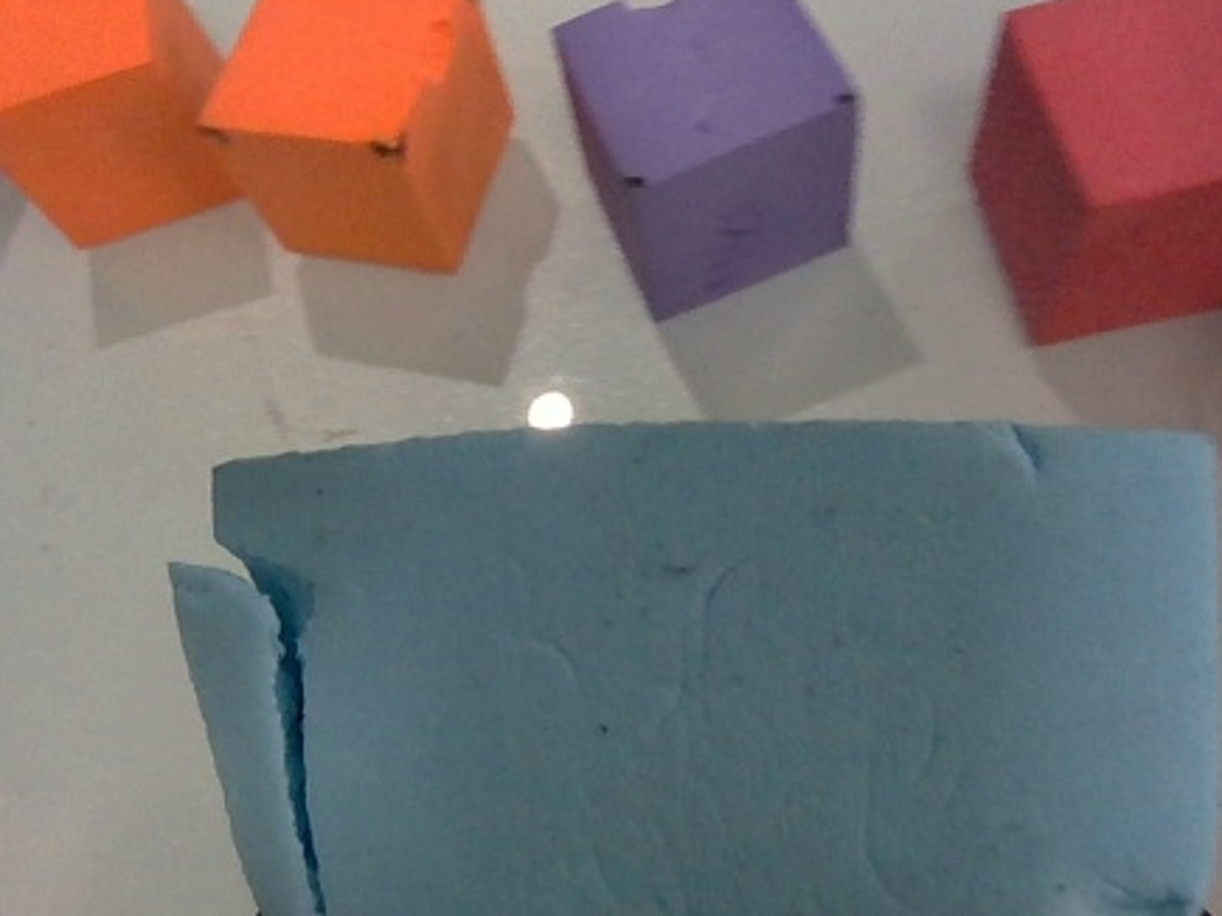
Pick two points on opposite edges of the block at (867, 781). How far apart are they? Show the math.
Physical size ≈ 6.1 cm
Opposite edges: (223, 781), (1220, 781)
Size in pixels = 1220 − 223 = 997 px
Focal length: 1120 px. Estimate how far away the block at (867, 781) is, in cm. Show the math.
Distance = focal length × physical size ÷ size in pixels = 1120 × 6.1 ÷ 997 = 6.9 cm
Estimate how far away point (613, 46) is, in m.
0.28
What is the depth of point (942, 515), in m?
0.07
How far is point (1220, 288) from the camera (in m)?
0.28
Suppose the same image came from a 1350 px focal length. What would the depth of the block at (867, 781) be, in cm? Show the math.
Distance = focal length × physical size ÷ size in pixels = 1350 × 6.1 ÷ 997 = 8.3 cm
